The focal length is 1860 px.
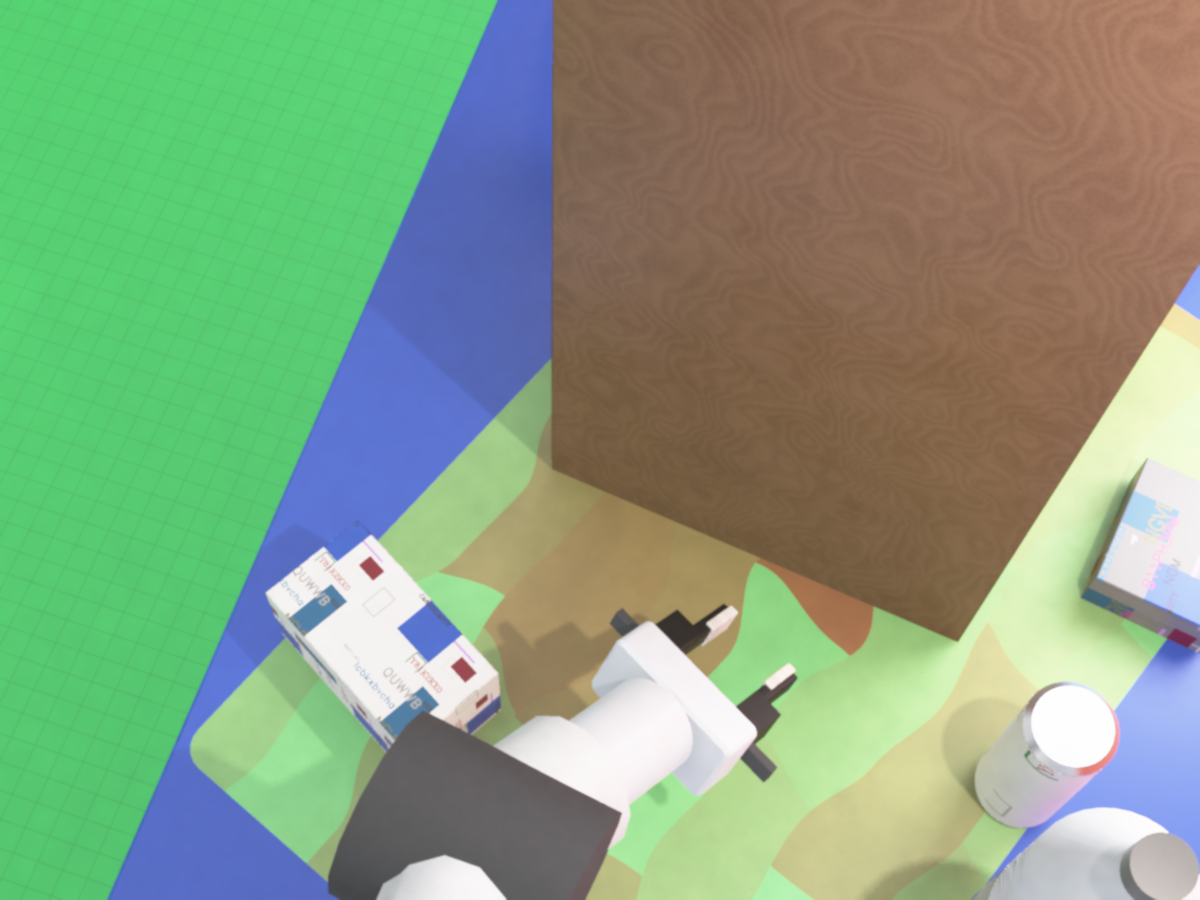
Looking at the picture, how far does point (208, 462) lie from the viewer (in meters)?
2.08

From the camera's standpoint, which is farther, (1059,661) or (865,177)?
(1059,661)

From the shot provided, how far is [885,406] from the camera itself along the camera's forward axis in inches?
37.24

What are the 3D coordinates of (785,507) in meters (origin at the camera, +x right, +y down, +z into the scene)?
(0.110, 0.034, 1.106)

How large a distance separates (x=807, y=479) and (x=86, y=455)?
122.8 cm

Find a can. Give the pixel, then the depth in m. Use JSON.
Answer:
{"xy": [1047, 754], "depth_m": 1.004}

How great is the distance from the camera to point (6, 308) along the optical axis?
7.046 feet

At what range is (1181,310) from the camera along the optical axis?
1.27 metres

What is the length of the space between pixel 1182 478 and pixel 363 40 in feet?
4.64

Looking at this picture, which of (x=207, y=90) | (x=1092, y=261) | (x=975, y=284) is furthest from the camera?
(x=207, y=90)

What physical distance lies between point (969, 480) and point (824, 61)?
31.9 centimetres

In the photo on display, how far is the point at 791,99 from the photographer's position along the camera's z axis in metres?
0.76

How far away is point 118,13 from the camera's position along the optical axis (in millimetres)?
2320

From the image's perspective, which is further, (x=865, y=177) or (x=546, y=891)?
(x=546, y=891)

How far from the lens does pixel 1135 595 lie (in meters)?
1.15

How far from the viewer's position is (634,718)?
94.9cm

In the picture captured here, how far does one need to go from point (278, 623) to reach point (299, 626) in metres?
0.06

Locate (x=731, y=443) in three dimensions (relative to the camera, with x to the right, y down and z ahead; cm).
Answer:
(7.5, -0.4, 106.2)
